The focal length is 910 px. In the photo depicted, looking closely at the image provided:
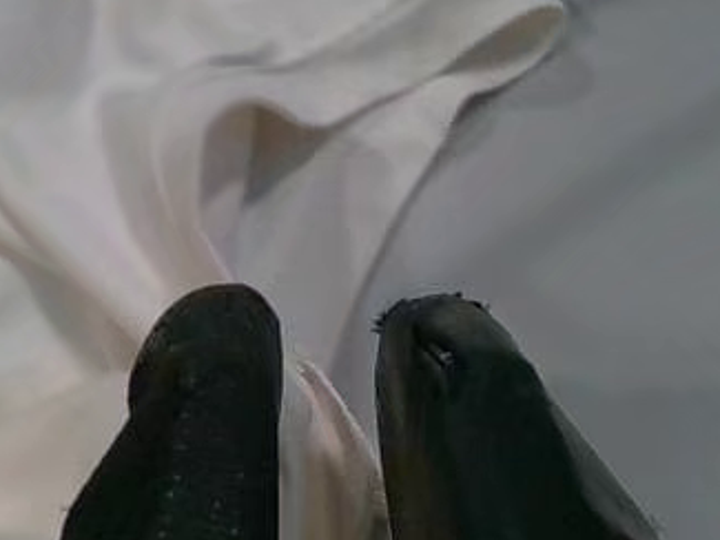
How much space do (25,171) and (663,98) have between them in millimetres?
126

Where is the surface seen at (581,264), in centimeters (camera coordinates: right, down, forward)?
(3.7, -0.1, 15.7)

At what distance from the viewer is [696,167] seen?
164 millimetres

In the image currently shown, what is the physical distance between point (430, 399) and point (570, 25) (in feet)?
0.419

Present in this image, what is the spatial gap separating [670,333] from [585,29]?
0.223 feet

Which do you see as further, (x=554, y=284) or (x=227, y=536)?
(x=554, y=284)

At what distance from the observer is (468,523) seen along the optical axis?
66mm

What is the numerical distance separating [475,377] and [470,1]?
0.130 m

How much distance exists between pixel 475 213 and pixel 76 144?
85 millimetres

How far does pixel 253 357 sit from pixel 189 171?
95 mm

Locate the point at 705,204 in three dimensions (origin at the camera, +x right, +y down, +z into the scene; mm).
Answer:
(58, -11, 160)

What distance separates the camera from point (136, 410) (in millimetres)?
76

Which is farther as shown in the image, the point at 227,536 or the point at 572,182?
the point at 572,182

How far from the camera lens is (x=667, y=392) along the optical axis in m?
0.143

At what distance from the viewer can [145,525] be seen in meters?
0.062

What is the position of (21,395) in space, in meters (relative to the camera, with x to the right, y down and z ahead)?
(-0.061, 0.023, 0.154)

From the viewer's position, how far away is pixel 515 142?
172 mm

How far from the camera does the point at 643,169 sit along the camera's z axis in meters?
0.165

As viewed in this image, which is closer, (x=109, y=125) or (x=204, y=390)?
(x=204, y=390)

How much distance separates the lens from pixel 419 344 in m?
0.086

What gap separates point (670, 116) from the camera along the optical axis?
171 millimetres
